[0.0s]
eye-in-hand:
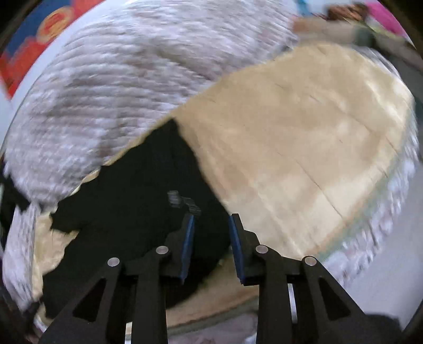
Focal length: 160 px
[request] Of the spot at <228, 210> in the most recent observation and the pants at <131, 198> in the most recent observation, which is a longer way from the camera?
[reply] the pants at <131, 198> in the most recent observation
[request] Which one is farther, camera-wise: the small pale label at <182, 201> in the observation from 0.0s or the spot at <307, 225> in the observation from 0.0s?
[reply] the small pale label at <182, 201> in the observation from 0.0s
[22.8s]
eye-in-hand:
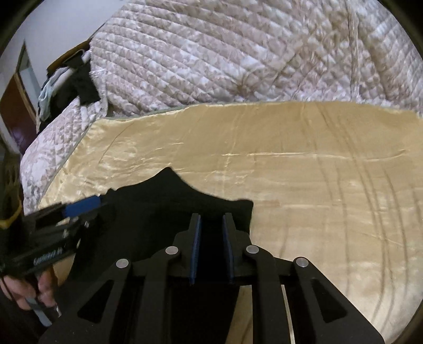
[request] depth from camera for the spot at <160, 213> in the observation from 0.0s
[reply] 0.208m
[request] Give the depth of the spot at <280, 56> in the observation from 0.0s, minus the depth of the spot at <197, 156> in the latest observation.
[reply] 0.169m
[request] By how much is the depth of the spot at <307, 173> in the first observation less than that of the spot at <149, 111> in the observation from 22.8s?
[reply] 0.281m
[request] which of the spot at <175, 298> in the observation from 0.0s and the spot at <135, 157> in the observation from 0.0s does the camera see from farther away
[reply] the spot at <135, 157> in the observation from 0.0s
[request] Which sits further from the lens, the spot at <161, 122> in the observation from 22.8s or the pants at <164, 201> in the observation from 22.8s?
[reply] the spot at <161, 122> in the observation from 22.8s
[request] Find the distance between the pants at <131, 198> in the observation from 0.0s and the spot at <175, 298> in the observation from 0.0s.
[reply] 0.178m
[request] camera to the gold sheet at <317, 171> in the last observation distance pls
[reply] 0.152m
